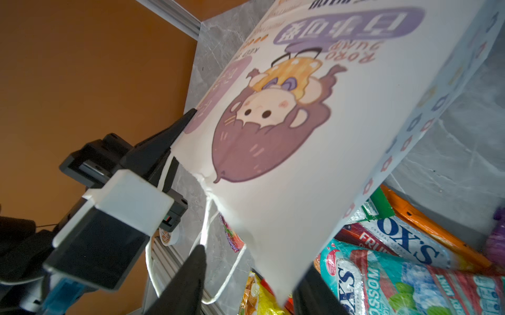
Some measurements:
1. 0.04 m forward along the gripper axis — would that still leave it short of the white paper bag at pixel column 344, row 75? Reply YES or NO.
NO.
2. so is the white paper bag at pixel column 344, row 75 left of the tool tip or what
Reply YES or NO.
NO.
